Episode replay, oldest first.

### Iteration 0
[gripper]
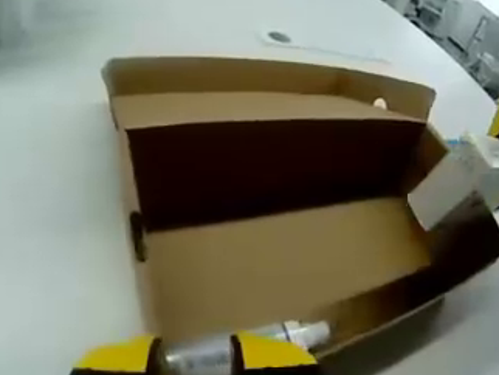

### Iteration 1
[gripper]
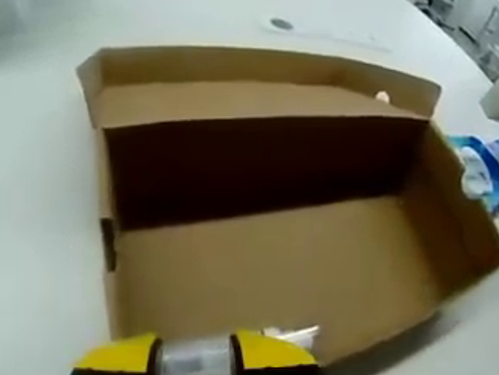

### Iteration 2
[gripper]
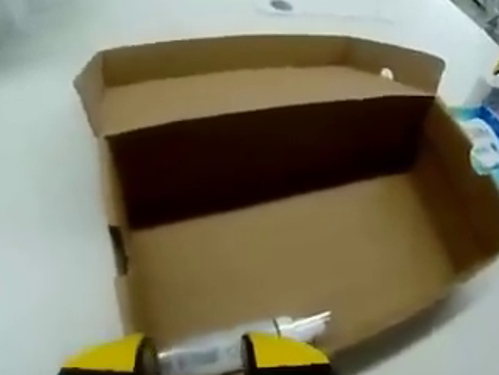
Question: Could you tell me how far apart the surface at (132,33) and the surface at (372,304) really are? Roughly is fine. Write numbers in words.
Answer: forty-three centimetres

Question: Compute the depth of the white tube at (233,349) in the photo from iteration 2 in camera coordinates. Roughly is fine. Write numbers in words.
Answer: nineteen centimetres

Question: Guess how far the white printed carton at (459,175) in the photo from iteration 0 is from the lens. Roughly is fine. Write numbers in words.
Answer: sixteen centimetres

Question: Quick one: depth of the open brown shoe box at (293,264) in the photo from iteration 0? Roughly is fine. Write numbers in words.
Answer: twenty-six centimetres

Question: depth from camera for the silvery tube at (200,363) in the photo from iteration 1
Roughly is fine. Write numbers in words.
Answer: seventeen centimetres

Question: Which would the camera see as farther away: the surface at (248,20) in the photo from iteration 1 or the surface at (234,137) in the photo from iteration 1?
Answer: the surface at (248,20) in the photo from iteration 1

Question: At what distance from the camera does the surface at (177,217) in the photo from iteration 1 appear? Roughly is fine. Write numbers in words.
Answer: twenty-five centimetres

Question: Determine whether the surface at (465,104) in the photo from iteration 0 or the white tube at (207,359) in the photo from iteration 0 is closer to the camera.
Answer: the white tube at (207,359) in the photo from iteration 0

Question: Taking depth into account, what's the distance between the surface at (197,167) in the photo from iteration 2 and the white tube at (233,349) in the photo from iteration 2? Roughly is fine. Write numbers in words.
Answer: thirteen centimetres

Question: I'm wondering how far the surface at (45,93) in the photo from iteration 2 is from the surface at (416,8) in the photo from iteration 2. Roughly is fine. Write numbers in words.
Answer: seventy-eight centimetres

